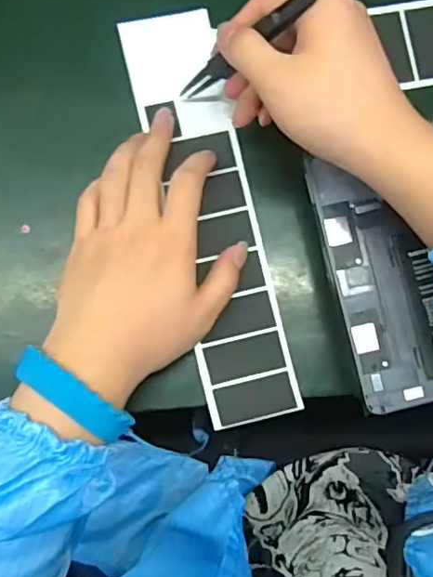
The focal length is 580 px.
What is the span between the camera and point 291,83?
0.996ft

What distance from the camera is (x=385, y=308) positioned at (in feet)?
1.147

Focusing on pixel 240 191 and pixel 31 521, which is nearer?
pixel 31 521

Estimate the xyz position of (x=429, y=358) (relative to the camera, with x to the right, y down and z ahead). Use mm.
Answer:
(130, 42, 347)

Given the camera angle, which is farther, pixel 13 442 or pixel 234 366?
pixel 234 366

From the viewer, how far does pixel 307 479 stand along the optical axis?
15.68 inches

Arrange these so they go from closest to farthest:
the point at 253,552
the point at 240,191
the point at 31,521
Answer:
the point at 31,521 → the point at 253,552 → the point at 240,191

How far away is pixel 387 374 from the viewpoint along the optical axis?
1.131ft

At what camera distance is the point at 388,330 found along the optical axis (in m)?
0.348

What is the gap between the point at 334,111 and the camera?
0.984 ft

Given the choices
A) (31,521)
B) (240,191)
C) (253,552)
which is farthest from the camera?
(240,191)

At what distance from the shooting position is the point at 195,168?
1.126ft

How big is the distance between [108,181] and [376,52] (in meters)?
0.164

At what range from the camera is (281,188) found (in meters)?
0.385

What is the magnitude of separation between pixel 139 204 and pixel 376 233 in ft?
0.476

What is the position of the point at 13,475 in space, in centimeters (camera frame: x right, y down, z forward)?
(-10.3, 9.4, 29.1)

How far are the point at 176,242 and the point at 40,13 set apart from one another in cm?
20.9

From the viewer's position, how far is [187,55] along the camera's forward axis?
1.284ft

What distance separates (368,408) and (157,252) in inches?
6.08

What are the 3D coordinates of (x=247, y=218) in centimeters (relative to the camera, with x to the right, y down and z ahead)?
(2.0, -4.5, 38.1)

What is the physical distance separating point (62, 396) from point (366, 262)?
0.636ft

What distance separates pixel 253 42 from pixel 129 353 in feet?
0.577

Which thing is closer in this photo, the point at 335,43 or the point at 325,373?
the point at 335,43
